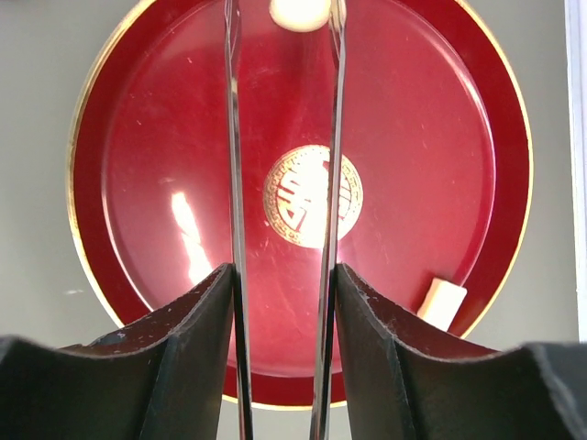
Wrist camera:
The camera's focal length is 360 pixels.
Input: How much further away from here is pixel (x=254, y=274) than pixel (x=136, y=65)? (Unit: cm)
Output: Roughly 4.3 centimetres
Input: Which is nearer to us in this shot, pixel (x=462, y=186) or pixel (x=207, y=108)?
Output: Pixel (x=207, y=108)
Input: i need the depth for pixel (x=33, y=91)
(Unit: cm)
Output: Roughly 21.5 centimetres
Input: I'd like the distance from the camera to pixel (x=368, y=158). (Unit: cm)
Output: Roughly 25.3 centimetres
